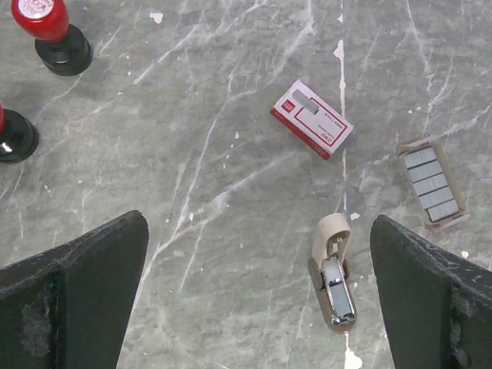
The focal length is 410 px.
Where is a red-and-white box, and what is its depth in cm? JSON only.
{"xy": [304, 113], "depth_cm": 37.0}
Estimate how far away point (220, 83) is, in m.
0.38
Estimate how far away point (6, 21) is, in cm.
35.9
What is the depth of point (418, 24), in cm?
43.2
